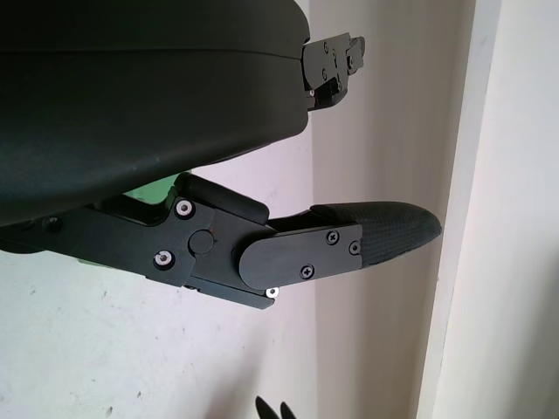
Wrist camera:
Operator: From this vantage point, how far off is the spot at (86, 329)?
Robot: 0.184 m
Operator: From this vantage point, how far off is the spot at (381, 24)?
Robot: 0.420 m
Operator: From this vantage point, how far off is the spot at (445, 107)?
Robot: 0.415 m
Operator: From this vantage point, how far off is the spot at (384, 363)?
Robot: 0.589 m
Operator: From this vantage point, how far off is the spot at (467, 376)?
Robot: 0.563 m
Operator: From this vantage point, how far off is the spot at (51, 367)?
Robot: 0.166 m
